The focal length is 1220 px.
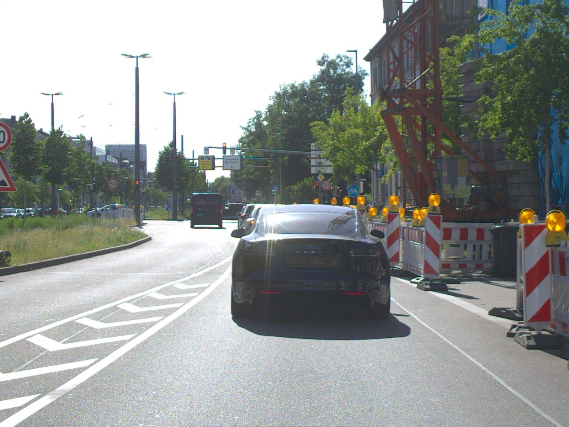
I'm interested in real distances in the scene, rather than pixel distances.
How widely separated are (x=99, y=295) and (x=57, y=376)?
8411 millimetres

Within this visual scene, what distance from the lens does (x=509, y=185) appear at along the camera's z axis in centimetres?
3180

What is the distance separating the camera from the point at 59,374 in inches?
414

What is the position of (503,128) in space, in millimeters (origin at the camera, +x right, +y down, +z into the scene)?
(4997, -1926, 27861)

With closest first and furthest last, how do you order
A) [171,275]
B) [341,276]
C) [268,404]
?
[268,404] → [341,276] → [171,275]

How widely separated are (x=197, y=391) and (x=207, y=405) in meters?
0.65

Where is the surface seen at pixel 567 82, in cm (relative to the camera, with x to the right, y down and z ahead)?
(606, -278, 2615)

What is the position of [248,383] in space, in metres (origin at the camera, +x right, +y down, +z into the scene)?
(-0.31, 1.42, 10.24)

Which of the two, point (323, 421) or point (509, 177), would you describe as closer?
point (323, 421)

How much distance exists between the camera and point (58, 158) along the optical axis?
214 ft

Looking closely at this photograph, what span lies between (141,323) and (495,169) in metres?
19.1

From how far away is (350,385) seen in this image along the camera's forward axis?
10.0m

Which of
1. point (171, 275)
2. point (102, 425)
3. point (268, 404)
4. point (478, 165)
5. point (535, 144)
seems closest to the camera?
point (102, 425)

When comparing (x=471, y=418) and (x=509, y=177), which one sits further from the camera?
(x=509, y=177)

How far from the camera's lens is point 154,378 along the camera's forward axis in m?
10.4

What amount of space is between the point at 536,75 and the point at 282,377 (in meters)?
18.0

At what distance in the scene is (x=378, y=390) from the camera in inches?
387

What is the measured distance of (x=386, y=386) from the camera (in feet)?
33.2

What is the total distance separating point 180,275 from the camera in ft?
78.6

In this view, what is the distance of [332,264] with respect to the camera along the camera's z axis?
1422cm

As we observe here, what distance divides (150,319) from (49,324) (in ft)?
4.30

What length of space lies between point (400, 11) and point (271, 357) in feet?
68.6

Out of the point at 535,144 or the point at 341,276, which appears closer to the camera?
the point at 341,276
